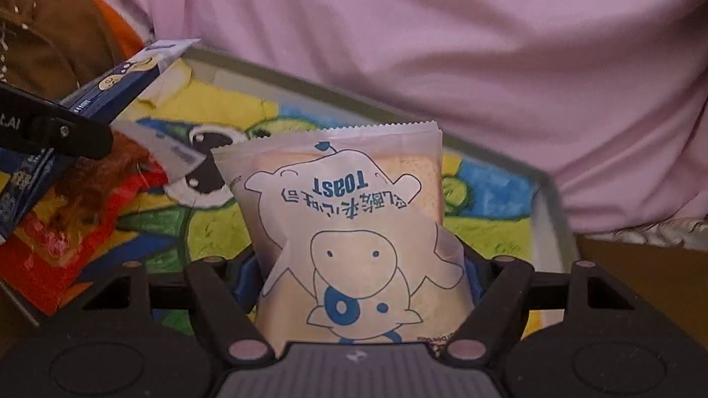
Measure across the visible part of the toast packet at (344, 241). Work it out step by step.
True size ≈ 5.9 cm
Edges: (257, 258), (442, 224)
Apparent size = √((442 - 257)² + (258 - 224)²) = 188 px
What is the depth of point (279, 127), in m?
0.28
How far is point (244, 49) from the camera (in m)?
0.31
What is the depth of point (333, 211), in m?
0.11
